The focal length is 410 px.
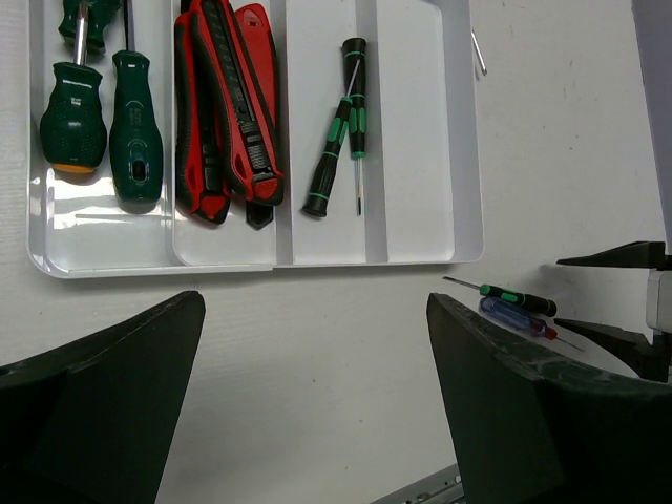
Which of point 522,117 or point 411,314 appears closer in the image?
point 411,314

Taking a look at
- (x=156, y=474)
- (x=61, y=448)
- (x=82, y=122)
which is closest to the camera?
(x=61, y=448)

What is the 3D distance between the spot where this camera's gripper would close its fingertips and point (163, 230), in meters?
0.172

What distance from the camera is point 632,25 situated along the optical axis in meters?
0.579

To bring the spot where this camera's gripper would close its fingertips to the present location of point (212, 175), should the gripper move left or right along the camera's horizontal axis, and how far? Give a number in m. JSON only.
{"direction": "left", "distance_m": 0.071}

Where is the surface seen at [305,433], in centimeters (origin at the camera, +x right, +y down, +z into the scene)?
(-1.8, 13.8, 32.0)

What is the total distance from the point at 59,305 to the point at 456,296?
1.064 ft

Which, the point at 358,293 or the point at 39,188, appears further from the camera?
the point at 358,293

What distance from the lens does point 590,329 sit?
1.301 feet

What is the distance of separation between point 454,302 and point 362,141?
0.795ft

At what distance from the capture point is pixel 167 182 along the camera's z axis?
27.4 cm

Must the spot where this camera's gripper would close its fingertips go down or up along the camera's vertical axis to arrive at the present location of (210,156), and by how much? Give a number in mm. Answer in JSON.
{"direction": "up", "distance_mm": 83}

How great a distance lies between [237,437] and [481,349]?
249 mm

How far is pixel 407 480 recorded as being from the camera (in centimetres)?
36.0

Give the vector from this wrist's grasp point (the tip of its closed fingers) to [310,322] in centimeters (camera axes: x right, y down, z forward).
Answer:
(-0.9, 3.6, 17.8)

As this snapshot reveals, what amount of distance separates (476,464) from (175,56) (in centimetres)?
28.8

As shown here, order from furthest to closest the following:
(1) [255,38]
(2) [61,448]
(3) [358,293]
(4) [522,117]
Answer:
(4) [522,117]
(3) [358,293]
(1) [255,38]
(2) [61,448]

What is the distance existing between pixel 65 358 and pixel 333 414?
27.5 centimetres

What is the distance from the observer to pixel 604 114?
533 mm

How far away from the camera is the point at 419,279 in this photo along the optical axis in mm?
378

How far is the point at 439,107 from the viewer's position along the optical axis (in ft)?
1.314

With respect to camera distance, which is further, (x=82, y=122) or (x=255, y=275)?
(x=255, y=275)

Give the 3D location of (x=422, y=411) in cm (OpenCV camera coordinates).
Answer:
(8.6, 14.0, 37.1)

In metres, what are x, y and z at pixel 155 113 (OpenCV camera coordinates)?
(-0.117, -0.097, 0.278)

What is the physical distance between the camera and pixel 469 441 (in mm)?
105

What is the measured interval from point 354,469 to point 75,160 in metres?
0.303

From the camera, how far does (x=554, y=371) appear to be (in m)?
0.077
